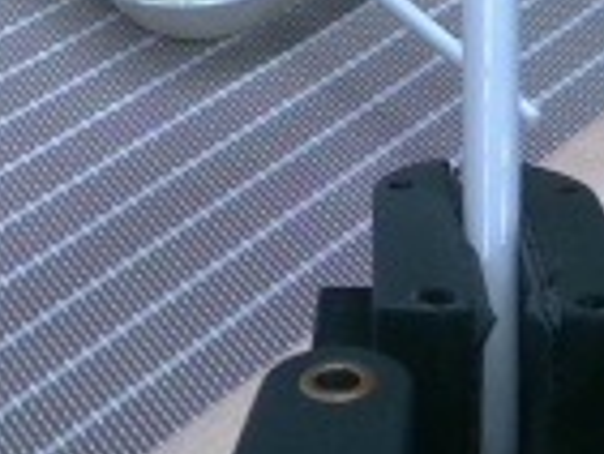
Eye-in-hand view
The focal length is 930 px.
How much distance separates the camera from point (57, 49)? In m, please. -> 0.238 m.
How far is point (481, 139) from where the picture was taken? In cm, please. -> It's roughly 9.2 cm from the lens.
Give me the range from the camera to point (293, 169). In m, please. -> 0.213 m, roughly.
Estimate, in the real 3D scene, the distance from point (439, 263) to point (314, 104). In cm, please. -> I get 14.0 cm.
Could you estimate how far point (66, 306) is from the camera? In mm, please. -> Point (66, 306) sits about 197 mm away.
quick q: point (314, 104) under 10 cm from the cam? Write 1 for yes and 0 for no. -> 0
